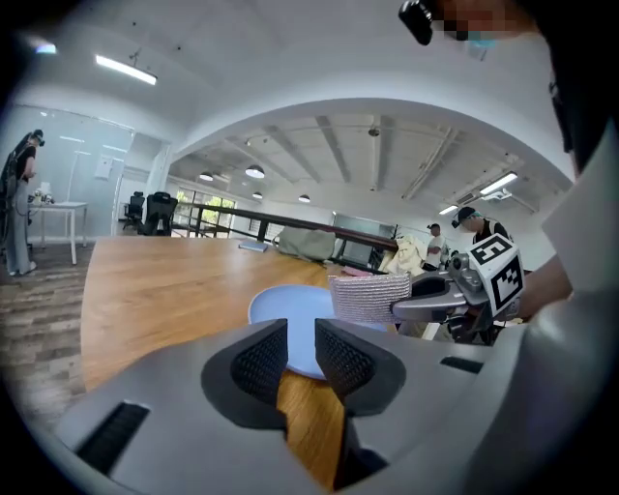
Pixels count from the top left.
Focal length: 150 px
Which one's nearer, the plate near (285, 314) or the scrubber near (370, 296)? scrubber
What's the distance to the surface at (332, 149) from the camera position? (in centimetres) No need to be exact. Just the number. 371
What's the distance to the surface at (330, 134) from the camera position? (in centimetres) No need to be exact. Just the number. 326
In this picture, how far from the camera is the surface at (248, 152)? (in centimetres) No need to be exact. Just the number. 409
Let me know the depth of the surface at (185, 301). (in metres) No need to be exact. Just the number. 0.22
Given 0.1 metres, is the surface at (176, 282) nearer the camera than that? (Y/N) N
